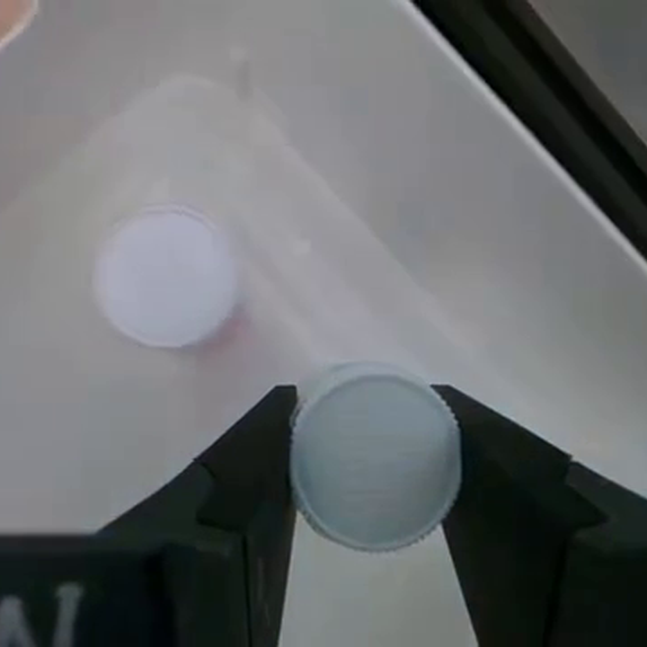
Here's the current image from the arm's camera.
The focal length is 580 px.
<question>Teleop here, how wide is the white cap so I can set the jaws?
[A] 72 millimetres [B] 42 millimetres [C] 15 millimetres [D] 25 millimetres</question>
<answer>[D]</answer>
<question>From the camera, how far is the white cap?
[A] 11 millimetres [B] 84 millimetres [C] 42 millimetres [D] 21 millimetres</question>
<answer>[B]</answer>
